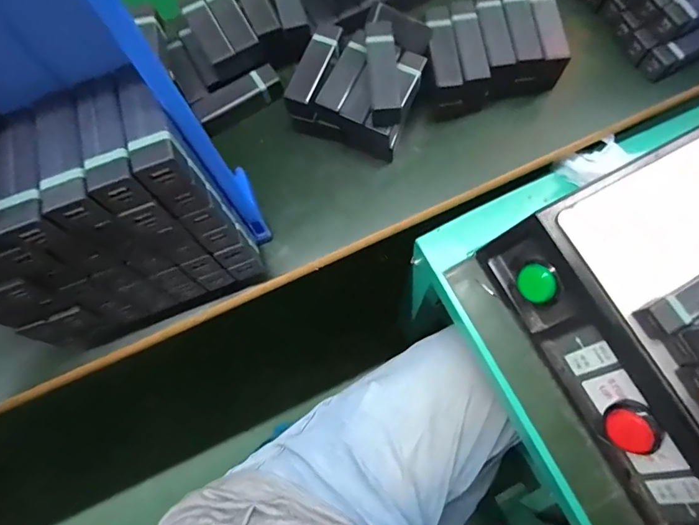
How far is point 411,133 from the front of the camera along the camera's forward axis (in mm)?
433

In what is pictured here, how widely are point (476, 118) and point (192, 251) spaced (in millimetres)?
314

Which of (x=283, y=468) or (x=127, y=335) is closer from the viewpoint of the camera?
(x=127, y=335)

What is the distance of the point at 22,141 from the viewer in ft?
0.88

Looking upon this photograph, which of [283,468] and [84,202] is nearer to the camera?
[84,202]

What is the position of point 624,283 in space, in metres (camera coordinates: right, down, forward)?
(0.272, 0.021, 0.395)

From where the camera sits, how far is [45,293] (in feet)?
1.02

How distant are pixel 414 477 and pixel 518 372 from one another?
0.554 ft

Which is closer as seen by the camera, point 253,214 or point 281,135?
point 253,214

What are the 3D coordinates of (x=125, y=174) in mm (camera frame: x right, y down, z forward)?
(-125, -49, 248)

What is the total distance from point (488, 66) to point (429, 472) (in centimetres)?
43.1

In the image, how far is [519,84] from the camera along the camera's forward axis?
416 millimetres

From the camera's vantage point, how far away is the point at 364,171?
0.44 m

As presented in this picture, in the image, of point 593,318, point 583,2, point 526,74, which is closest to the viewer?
point 593,318

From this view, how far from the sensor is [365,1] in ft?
1.46

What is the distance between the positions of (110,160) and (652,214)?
17.91 inches

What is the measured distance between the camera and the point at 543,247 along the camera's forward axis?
0.37 m

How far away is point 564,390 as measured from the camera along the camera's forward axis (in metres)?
0.38

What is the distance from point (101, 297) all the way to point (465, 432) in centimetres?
38.7

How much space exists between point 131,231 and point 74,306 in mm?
92

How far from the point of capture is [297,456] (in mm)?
494

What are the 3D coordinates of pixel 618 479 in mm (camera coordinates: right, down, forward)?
(242, 195, 359)

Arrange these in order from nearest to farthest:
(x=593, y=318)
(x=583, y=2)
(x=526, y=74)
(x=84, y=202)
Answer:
(x=84, y=202) → (x=593, y=318) → (x=526, y=74) → (x=583, y=2)
